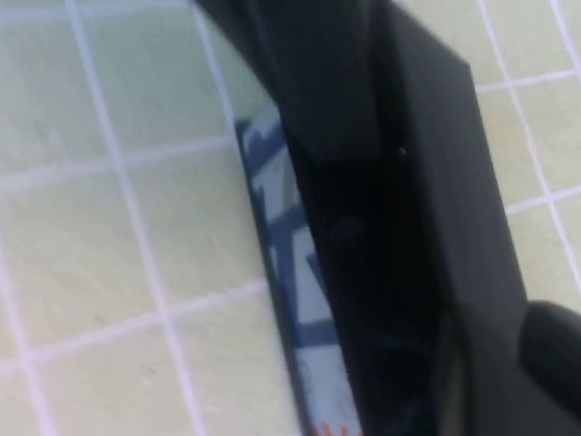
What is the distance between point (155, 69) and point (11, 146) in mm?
51

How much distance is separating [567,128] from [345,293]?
5.40 inches

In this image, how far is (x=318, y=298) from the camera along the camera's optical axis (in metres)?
0.174

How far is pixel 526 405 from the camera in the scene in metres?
0.079

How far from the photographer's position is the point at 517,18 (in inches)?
9.87

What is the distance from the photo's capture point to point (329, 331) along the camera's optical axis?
0.172 m

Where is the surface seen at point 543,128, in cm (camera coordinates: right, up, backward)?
(9.9, 3.5, -24.4)

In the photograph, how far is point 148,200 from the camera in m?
0.187

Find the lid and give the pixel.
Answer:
[418,187]

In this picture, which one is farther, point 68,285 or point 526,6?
point 526,6

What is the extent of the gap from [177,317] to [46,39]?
94 millimetres

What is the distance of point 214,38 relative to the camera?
20.6cm

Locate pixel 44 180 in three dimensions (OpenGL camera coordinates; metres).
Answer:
(-0.072, 0.011, -0.176)

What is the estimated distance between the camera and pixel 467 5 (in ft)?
0.795

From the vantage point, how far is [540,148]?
0.242 m

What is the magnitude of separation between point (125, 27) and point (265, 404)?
0.420 feet

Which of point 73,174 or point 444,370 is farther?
point 73,174
